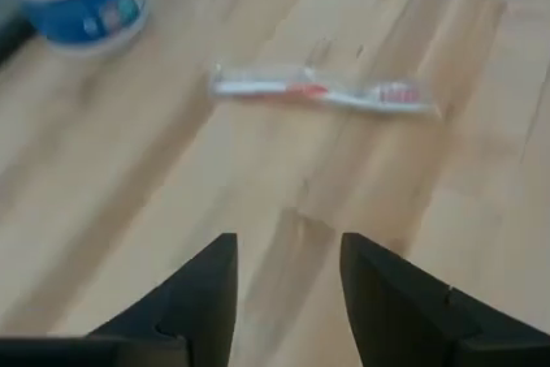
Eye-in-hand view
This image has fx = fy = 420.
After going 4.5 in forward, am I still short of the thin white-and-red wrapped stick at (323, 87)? Yes
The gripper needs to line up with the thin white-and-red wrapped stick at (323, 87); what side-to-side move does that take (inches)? From here, 1.7 in right.
